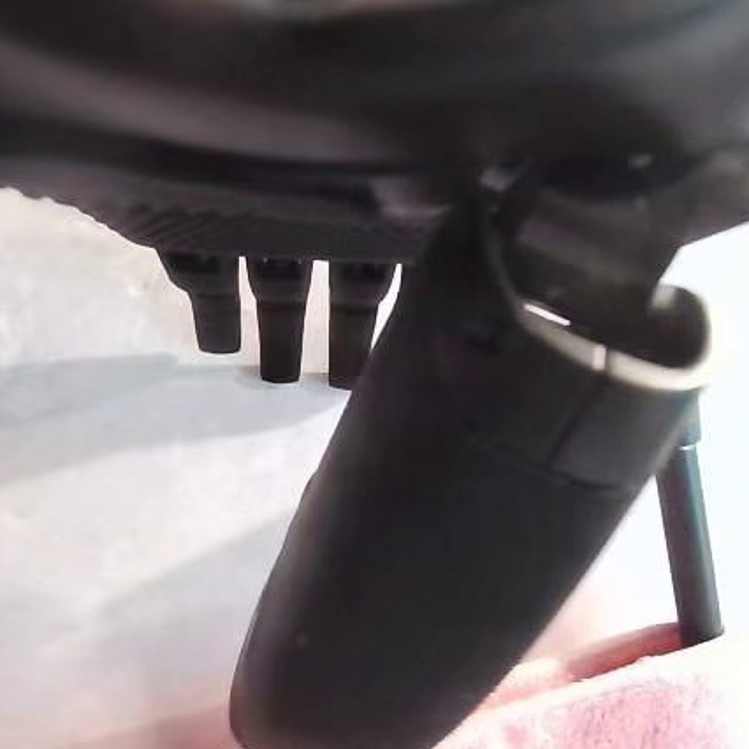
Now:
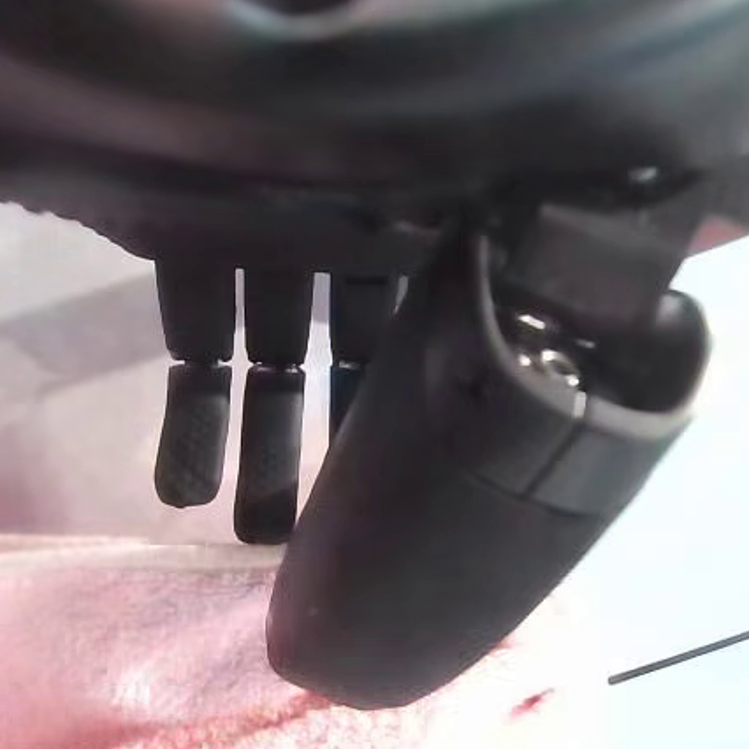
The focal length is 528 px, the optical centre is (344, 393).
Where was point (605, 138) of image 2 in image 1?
on the gripper
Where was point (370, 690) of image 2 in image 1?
on the gripper
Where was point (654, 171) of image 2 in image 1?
on the gripper
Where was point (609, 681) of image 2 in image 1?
out of view
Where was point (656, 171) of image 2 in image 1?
on the gripper
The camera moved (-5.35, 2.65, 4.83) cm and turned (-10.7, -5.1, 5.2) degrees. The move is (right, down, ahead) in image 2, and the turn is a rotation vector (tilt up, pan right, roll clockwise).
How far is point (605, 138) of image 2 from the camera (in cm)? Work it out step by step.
In image 1: it moves with the camera, so can't triangulate
Depth ≈ 5.0 cm
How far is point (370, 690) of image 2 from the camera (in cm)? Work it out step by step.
In image 1: it moves with the camera, so can't triangulate
Depth ≈ 8.0 cm
